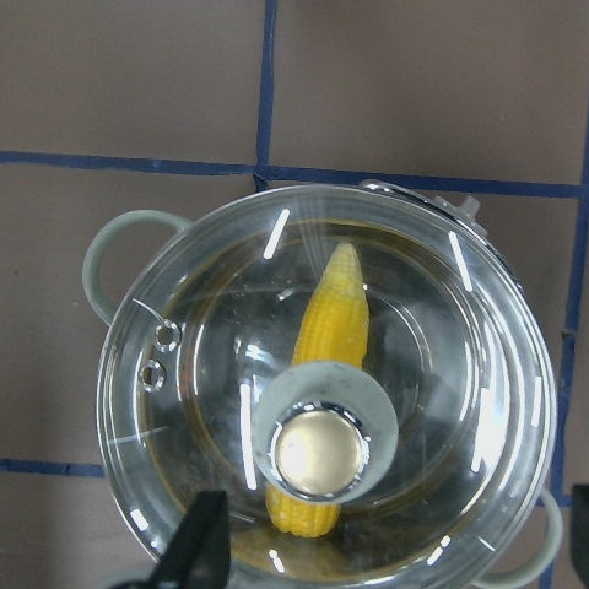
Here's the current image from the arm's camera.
The horizontal and vertical correction to target the corn at (x=335, y=322) is 23 mm to the left and 21 mm up.
The approach depth from the fingertips to the corn at (x=335, y=322) is about 187 mm.
Viewed through the wrist-mounted camera, the lid at (x=388, y=301) is displaced vertically from the gripper's boresight by 27 mm up.
In the pointing direction, the distance still to close between the jaws and the lid at (x=388, y=301) is 239 mm.
